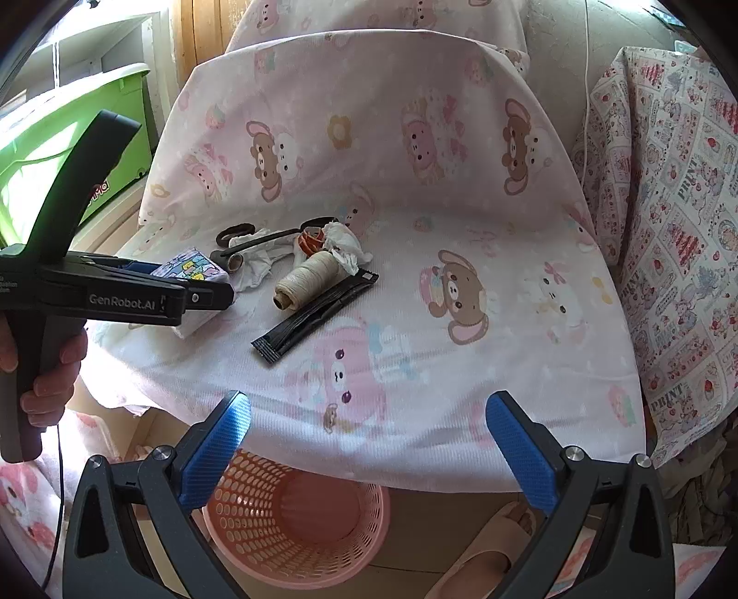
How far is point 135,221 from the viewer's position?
0.407 metres

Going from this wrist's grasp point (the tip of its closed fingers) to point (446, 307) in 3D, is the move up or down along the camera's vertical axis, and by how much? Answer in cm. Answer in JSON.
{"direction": "up", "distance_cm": 3.9}

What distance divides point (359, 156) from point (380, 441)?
249mm

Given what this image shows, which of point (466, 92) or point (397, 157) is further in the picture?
point (397, 157)

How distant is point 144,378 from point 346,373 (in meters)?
0.155

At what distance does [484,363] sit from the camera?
0.166 meters

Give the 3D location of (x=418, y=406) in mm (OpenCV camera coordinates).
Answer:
(27, 53, 149)

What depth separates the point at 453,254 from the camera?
241mm

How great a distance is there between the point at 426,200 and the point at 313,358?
0.199 meters

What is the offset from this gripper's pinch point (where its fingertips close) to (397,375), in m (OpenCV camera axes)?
(0.016, 0.002, 0.033)

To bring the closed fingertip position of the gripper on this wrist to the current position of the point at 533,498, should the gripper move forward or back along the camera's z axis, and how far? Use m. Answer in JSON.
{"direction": "back", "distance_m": 0.068}

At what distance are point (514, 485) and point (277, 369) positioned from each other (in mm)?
157

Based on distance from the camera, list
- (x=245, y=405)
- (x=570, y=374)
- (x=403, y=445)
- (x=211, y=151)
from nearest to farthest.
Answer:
(x=245, y=405), (x=403, y=445), (x=570, y=374), (x=211, y=151)

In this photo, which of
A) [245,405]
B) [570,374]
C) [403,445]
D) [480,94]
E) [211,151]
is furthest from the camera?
[211,151]

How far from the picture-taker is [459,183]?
0.831 ft

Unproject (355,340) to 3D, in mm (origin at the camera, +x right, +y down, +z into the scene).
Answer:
(-9, 19, 180)

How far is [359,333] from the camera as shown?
7.25 inches

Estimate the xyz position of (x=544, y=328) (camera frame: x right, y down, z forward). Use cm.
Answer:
(13.2, 1.3, 18.4)

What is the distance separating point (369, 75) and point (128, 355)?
316 mm

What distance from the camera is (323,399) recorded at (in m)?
0.152

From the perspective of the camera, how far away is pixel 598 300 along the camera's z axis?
0.201 meters

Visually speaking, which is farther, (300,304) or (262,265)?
(262,265)

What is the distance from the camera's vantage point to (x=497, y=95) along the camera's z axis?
0.603ft

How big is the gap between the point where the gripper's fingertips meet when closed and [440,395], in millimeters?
48

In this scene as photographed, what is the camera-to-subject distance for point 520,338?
0.179 meters

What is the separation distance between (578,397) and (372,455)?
5.47 inches

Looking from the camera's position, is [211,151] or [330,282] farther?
[211,151]
